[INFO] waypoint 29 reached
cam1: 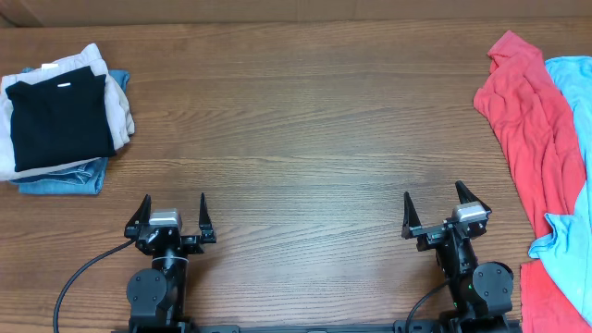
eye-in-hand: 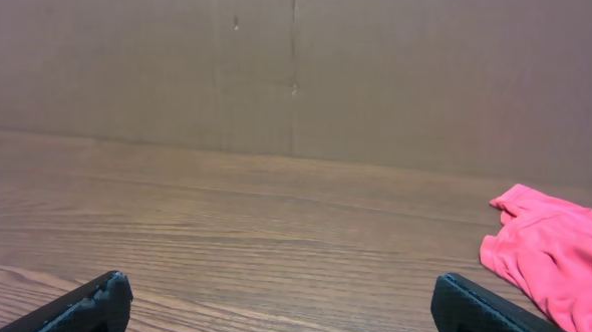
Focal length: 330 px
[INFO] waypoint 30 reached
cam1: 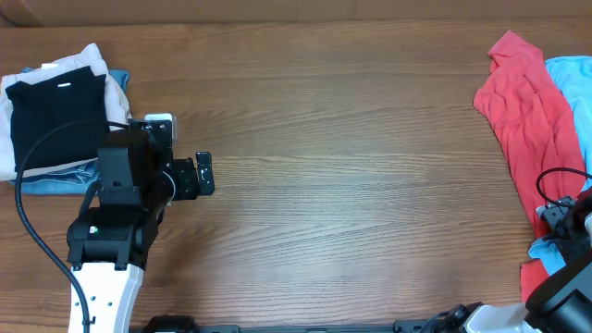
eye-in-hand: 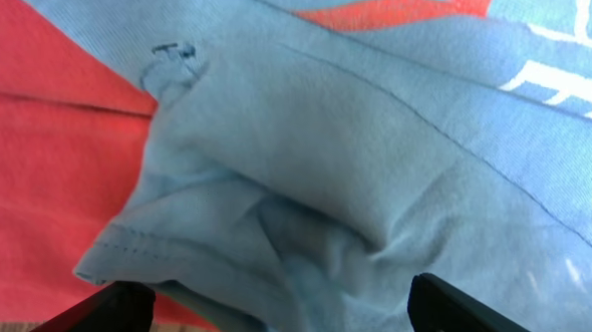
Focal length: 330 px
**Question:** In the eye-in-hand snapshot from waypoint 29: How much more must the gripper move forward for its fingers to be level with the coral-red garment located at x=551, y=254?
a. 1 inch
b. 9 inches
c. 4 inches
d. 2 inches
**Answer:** b

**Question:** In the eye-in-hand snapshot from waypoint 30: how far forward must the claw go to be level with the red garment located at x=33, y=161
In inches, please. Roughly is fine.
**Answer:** 1 inch

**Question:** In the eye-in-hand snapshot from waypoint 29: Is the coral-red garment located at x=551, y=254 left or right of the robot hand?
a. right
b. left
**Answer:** a

